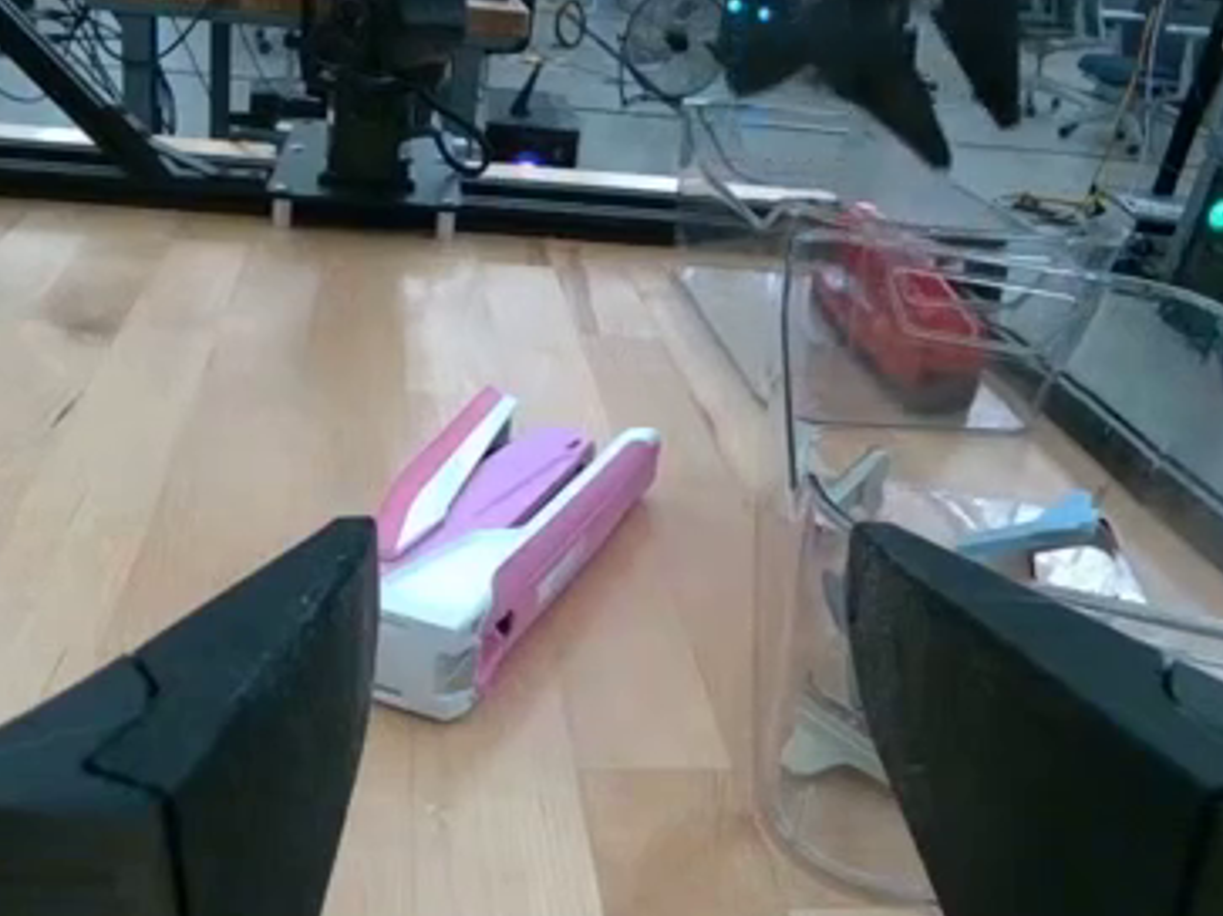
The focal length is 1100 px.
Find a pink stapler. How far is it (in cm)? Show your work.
Pixel: (500, 516)
Endpoints: (405, 476), (554, 596)
Size in pixels = sqrt((554 - 405)^2 + (596 - 476)^2) = 191 px
Actual size: about 6.4 cm
Depth = focal length * actual size / size in pixels = 1100 * 6.4 / 191 = 36.9 cm
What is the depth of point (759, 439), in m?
0.508
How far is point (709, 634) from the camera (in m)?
0.372
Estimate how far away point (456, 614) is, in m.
0.316
